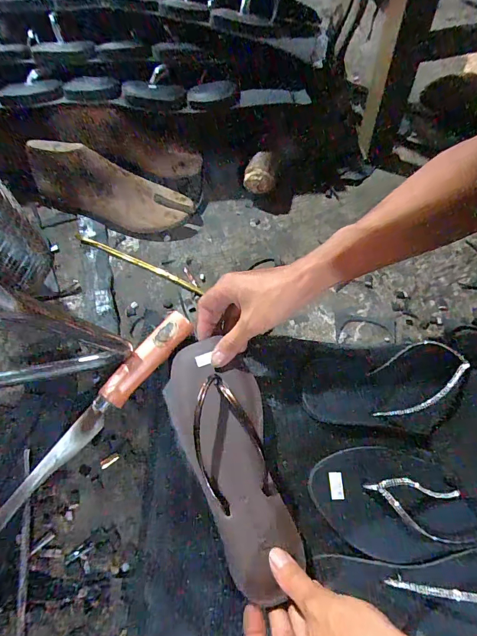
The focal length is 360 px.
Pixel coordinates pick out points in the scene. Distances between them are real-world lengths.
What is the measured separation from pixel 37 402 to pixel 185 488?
0.625ft

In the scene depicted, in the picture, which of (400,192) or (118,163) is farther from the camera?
(118,163)

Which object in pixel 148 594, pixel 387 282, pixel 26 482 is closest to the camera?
pixel 148 594

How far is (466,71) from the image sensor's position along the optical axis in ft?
1.736

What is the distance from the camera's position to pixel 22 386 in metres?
0.395

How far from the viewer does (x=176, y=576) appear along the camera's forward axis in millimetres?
323

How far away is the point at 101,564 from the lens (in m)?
0.336

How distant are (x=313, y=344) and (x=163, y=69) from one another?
1.442 ft

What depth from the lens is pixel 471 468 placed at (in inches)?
14.31

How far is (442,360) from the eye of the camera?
413mm

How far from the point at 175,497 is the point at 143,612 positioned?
9.5cm

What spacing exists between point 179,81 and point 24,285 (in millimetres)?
363

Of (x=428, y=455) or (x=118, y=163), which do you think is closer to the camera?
(x=428, y=455)

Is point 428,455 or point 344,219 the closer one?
point 428,455

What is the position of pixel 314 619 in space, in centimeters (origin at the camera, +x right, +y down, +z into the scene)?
(5.2, 20.6, 24.4)

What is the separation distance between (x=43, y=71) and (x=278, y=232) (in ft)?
1.305

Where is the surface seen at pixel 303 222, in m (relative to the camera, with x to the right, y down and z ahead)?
(0.099, -0.145, 0.541)

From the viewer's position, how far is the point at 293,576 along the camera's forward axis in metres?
0.278

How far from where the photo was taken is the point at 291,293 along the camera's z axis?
0.350m

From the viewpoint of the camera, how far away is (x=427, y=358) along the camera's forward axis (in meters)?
0.418

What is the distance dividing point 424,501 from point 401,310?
23.0 centimetres

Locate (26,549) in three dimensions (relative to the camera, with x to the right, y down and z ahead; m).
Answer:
(-0.203, 0.222, 0.341)

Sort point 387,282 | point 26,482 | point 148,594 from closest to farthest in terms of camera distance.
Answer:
point 148,594
point 26,482
point 387,282
